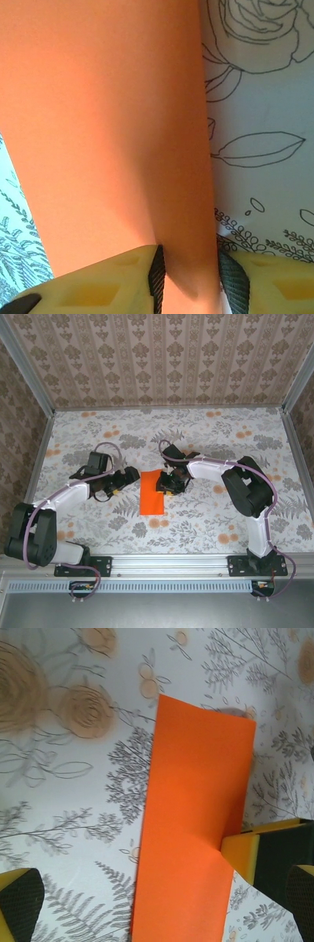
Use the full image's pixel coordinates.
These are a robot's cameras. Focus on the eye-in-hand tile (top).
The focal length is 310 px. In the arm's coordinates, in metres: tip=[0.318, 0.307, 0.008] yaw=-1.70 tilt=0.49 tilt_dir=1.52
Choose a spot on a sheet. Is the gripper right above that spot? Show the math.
Sheet: pixel (101, 109)
Going straight down, the gripper lands at: (200, 256)
Error right in the image ~ -0.029 m
Error up in the image ~ 0.044 m
Image right, in the arm's axes = (cos(yaw), sin(yaw)) = (cos(-1.70), sin(-1.70)) = (-0.129, -0.992)
Image up, in the arm's axes = (-sin(yaw), cos(yaw)) = (0.992, -0.129)
Move = error right * image right + error up * image up = -0.029 * (-0.129, -0.992) + 0.044 * (0.992, -0.129) = (0.047, 0.023) m
Goal = tip + move = (0.318, 0.307) + (0.047, 0.023) = (0.365, 0.330) m
Length of the move = sqrt(0.047**2 + 0.023**2) = 0.052 m
Lined up (within 0.02 m)? 0.052 >= 0.02, so no
